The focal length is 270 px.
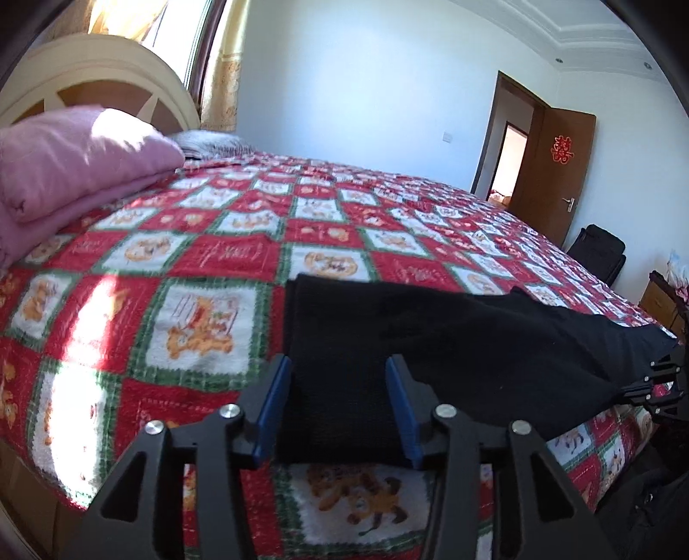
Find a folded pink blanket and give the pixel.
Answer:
(69, 164)

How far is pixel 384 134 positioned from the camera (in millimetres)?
2057

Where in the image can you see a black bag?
(599, 254)

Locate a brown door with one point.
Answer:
[556, 172]

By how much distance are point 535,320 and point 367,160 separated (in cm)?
234.0

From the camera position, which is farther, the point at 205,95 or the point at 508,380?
the point at 205,95

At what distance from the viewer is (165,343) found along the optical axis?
14.5cm

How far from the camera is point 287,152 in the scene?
207.6 cm

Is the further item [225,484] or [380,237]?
[380,237]

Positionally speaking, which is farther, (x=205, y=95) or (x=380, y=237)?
(x=205, y=95)

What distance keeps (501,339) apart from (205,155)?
1071 millimetres

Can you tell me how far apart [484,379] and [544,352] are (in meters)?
0.089

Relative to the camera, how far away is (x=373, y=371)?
136 millimetres

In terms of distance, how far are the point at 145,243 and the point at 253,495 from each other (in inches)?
10.18

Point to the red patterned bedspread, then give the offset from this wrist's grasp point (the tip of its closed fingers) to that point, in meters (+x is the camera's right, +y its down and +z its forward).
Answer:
[207, 259], offset (-0.119, -0.067, 0.091)

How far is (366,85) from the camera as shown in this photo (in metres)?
1.781

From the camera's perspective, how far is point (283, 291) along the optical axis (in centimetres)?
20.3

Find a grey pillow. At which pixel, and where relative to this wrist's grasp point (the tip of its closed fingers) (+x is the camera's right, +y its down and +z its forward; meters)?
(211, 144), offset (-0.530, -0.669, 0.770)

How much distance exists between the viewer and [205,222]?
11.56 inches

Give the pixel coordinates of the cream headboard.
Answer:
[86,82]

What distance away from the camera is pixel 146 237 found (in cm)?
23.5

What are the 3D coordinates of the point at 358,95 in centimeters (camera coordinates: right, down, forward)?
(19.3, -174.3, 183.7)

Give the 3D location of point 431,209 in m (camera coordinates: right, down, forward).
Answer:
(0.265, -0.235, 0.675)
